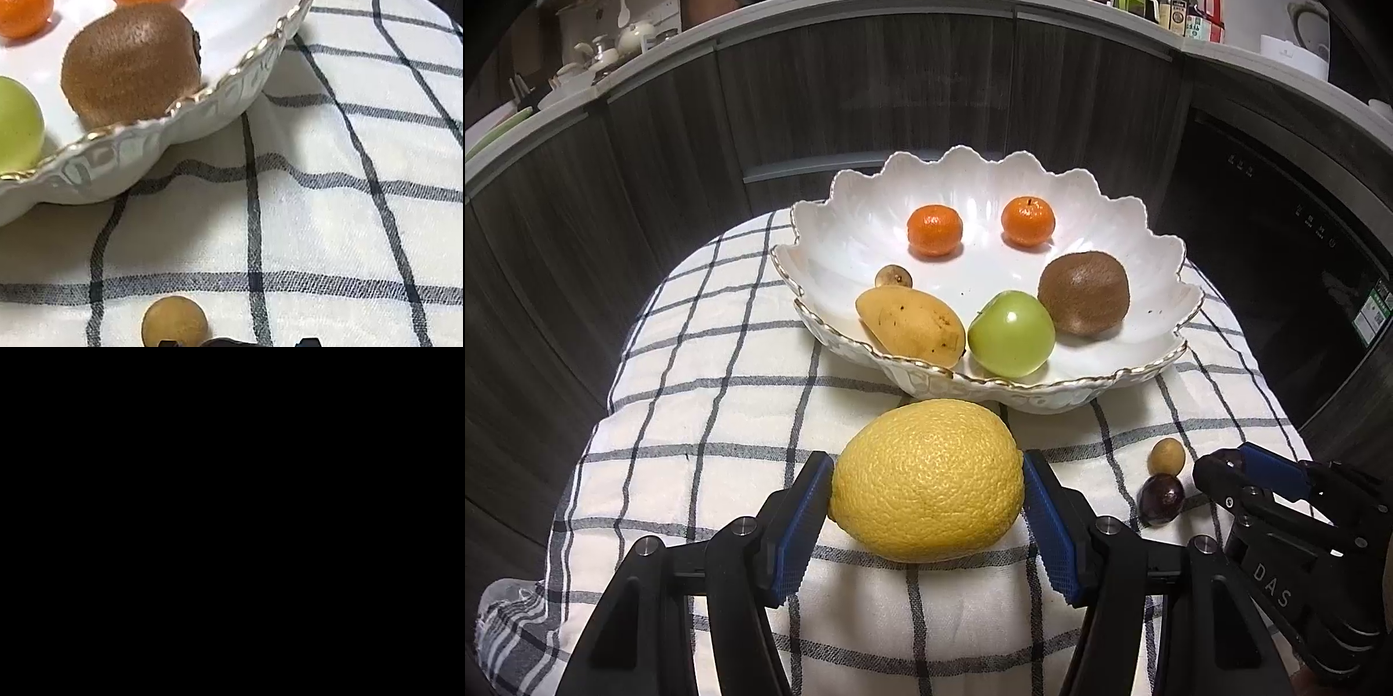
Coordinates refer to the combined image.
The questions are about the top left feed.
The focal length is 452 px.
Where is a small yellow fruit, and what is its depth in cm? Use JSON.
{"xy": [174, 322], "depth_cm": 14.1}
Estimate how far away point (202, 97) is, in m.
0.139
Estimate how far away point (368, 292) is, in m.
0.165
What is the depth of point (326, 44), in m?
0.250
